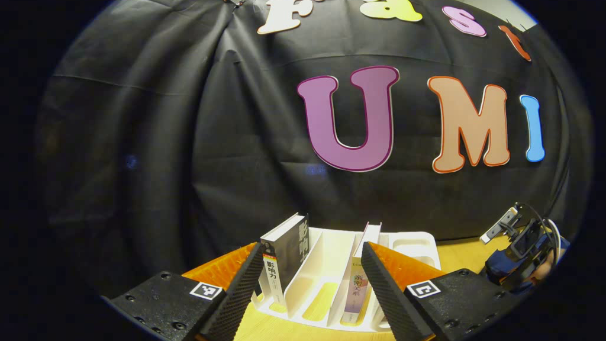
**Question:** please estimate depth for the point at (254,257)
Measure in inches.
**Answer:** About 4.9 in

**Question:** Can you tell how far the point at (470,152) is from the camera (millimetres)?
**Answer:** About 391 mm

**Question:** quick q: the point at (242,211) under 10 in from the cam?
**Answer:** No

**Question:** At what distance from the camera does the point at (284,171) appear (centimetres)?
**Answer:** About 63.7 cm

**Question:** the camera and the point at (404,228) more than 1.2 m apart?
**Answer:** No

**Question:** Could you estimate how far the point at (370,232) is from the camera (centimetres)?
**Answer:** About 32.4 cm

